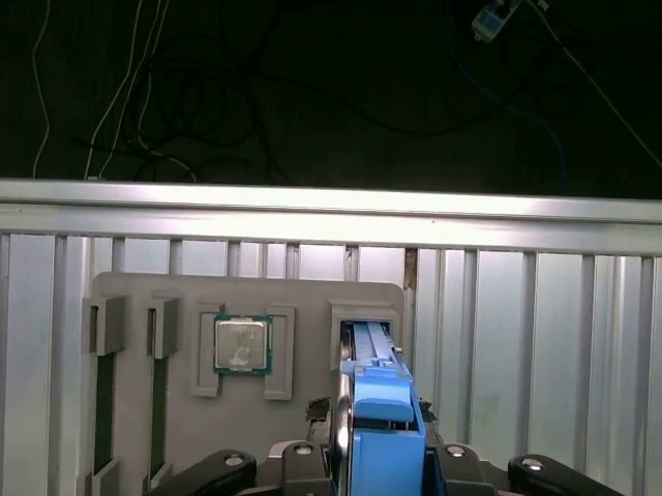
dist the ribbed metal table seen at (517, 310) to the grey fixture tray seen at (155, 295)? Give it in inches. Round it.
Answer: Roughly 9 in in a straight line.
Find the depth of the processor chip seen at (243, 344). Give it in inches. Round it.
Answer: 10 in, roughly.
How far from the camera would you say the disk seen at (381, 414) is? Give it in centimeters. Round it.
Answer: 12 cm.
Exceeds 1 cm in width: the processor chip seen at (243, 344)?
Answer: Yep.
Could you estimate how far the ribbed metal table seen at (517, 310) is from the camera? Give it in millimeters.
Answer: Depth: 274 mm.
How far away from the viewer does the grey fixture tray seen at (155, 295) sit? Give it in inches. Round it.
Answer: Roughly 10 in from the viewpoint.
